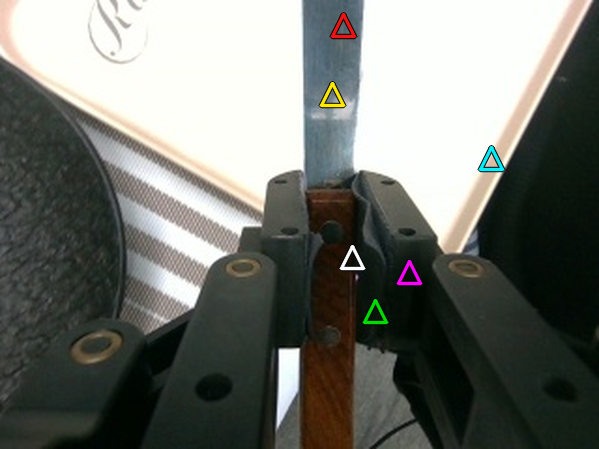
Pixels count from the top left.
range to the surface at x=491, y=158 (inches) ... 9.2
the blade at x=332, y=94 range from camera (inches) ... 3.8
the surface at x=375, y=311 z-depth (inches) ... 3.3
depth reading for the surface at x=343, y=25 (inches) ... 3.6
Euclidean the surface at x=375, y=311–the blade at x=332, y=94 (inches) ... 2.0
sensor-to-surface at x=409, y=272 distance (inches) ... 3.1
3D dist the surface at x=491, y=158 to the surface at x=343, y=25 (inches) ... 6.9
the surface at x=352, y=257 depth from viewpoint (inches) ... 3.9
